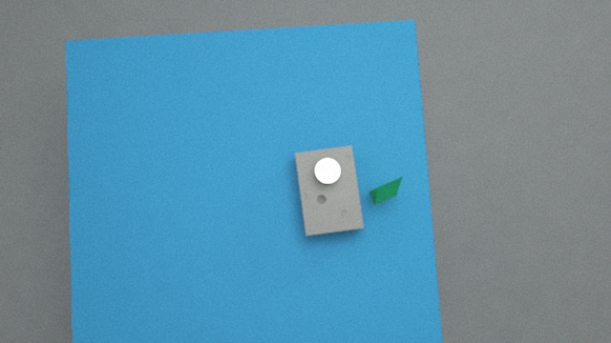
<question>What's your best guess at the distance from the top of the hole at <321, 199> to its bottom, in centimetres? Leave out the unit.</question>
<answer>1.7</answer>
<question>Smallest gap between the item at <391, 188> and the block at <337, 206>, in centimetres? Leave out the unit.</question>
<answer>2.9</answer>
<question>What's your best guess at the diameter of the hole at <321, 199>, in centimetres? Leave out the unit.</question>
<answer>1.8</answer>
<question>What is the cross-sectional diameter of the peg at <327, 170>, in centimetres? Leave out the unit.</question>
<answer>4.7</answer>
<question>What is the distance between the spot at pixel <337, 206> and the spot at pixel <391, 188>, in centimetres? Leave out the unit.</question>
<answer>11.3</answer>
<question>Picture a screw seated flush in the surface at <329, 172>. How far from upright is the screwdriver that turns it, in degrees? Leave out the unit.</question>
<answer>0</answer>
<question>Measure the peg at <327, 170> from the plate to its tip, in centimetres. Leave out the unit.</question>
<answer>3.4</answer>
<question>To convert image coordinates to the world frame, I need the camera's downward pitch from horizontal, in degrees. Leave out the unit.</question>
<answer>85</answer>
